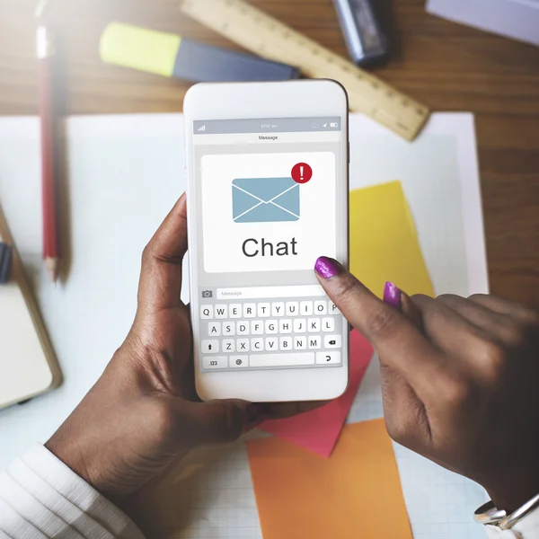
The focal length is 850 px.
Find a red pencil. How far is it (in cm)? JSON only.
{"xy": [48, 153], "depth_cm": 44.2}
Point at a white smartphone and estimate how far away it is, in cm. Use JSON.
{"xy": [268, 236], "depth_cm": 39.7}
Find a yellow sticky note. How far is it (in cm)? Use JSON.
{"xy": [386, 241], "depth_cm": 44.9}
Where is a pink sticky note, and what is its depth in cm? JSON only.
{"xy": [328, 415], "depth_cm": 42.8}
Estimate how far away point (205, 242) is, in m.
0.397
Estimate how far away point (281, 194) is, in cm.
39.5
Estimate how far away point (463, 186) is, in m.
0.456
